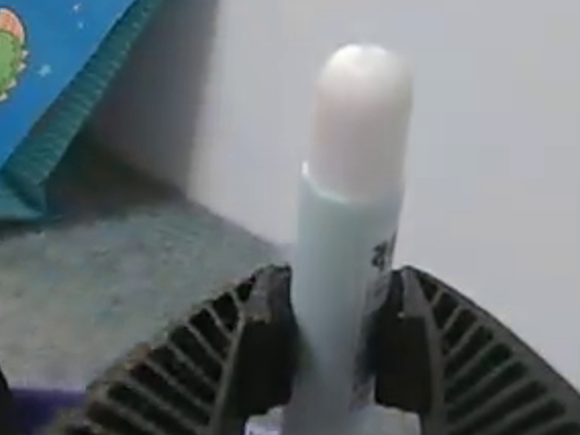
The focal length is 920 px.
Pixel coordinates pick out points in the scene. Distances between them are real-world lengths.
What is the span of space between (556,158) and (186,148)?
0.920 ft

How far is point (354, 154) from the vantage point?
110mm

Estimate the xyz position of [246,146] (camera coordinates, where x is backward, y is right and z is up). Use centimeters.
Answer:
(-62.6, -3.0, 4.8)

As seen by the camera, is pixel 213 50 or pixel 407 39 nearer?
pixel 407 39

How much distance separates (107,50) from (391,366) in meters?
0.483

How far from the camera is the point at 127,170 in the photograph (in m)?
0.632

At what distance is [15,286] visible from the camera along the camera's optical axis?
502 millimetres

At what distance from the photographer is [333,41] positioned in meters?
0.559

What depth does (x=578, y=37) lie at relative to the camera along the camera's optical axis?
0.460 meters

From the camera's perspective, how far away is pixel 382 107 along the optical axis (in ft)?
0.355

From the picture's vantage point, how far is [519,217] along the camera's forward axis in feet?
1.667

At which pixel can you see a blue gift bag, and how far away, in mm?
(35, 13), 575 mm

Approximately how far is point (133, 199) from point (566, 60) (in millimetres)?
285

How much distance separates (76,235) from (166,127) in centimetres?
14.3

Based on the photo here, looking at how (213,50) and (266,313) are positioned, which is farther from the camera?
(213,50)

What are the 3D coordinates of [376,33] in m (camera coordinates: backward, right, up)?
(-0.538, 0.051, 0.109)

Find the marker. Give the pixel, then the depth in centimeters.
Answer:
(333,299), 11.9 centimeters

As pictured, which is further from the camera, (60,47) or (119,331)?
(60,47)

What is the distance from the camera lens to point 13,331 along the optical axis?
0.469 m
